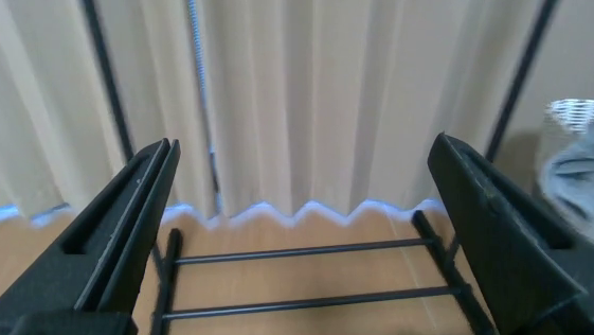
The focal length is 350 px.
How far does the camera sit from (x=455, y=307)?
857 millimetres

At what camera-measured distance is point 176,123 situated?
0.907 meters

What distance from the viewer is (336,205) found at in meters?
1.089

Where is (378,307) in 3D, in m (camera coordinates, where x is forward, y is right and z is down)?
(0.855, 0.195, 0.339)

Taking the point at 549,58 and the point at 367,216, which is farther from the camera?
the point at 367,216

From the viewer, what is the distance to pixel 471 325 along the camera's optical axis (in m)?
0.819

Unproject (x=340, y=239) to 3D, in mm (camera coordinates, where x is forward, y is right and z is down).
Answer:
(1037, 125, 209)

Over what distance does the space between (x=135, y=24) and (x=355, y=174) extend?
68.3 cm

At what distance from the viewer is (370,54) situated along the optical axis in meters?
0.807

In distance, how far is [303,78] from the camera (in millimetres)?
857

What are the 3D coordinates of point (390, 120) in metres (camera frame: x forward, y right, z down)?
(0.962, 0.252, -0.131)

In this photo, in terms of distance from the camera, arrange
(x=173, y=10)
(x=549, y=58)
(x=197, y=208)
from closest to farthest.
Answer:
1. (x=173, y=10)
2. (x=549, y=58)
3. (x=197, y=208)

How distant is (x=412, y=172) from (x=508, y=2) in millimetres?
470

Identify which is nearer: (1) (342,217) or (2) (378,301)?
(2) (378,301)

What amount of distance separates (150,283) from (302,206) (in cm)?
48.6

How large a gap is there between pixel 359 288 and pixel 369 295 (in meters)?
0.030

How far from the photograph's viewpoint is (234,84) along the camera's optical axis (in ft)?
2.769

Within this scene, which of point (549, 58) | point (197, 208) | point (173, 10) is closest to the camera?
point (173, 10)

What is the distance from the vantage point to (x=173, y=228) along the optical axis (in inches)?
40.01

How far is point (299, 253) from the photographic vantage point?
3.198 ft

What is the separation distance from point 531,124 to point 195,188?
3.145ft

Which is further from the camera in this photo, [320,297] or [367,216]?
[367,216]

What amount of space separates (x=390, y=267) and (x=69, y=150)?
93.5cm
